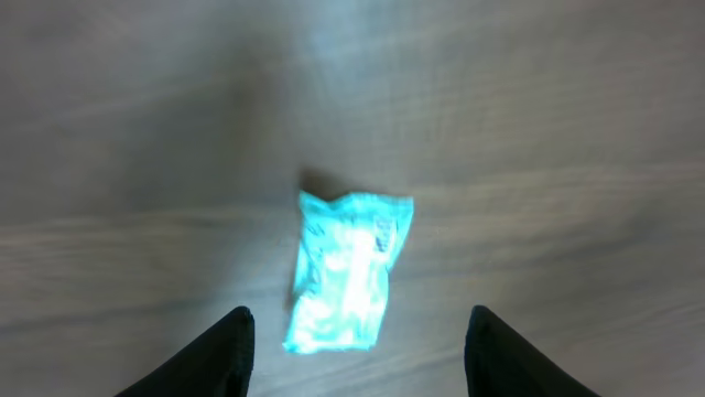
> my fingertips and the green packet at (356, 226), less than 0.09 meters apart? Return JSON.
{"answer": false}
